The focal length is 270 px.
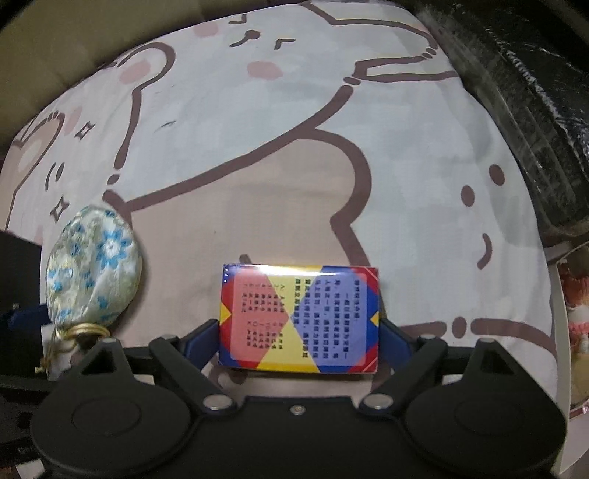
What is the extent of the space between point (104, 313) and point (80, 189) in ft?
0.455

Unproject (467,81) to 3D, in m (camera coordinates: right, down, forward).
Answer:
(0.175, -0.182, 0.204)

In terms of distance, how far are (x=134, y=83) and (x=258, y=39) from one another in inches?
5.90

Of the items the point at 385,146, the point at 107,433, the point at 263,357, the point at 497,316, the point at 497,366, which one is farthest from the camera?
the point at 385,146

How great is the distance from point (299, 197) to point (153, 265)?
4.47 inches

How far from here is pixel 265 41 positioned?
0.225m

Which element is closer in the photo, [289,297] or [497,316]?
[289,297]

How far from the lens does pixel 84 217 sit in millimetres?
159

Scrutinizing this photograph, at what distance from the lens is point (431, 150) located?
186mm

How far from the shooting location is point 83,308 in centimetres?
14.2

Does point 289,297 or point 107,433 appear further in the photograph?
point 289,297

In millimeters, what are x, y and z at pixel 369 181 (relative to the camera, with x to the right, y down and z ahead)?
(48, -51, 181)

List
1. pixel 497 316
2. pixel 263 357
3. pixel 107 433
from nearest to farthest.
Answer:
pixel 107 433 < pixel 263 357 < pixel 497 316

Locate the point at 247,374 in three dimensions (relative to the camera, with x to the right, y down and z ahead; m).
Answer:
(-0.033, 0.073, 0.155)

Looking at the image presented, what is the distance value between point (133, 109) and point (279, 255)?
0.734 ft

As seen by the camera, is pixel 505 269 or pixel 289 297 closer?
pixel 289 297

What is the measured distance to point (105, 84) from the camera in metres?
0.233

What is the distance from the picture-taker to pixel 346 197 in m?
0.179

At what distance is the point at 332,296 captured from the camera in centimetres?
13.3

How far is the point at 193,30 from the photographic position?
0.239 m

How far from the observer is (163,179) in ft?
0.622

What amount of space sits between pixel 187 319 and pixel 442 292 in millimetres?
168

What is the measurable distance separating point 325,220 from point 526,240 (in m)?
0.170
